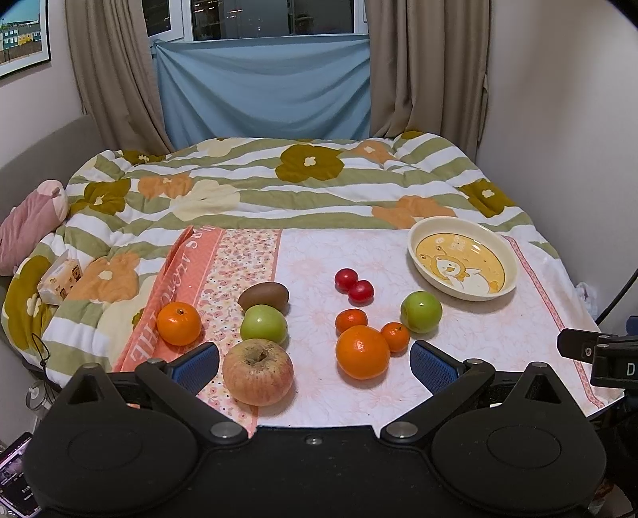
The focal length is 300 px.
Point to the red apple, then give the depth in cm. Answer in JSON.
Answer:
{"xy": [258, 371], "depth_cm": 26.1}

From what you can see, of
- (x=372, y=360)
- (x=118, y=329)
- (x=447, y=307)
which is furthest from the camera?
(x=118, y=329)

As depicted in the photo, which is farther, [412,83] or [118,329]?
[412,83]

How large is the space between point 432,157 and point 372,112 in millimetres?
421

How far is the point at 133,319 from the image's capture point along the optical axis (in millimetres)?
603

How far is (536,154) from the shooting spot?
910mm

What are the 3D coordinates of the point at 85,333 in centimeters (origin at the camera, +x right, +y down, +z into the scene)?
(-55.6, 13.7, 56.0)

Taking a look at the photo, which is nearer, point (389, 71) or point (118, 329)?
point (118, 329)

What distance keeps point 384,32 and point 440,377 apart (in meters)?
1.427

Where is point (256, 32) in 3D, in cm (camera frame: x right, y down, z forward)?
(-29.0, -125.2, 111.3)

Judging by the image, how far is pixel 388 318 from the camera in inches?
14.94

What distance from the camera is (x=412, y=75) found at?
40.92 inches

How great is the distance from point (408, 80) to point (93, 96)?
1.597m

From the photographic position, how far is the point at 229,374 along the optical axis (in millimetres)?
266

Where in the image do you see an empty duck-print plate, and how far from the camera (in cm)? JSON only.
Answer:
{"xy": [463, 257], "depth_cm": 45.7}

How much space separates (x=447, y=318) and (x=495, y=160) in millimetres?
1299

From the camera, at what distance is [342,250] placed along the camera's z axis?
0.481 m

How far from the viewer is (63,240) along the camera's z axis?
2.325 feet

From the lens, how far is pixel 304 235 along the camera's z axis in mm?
513
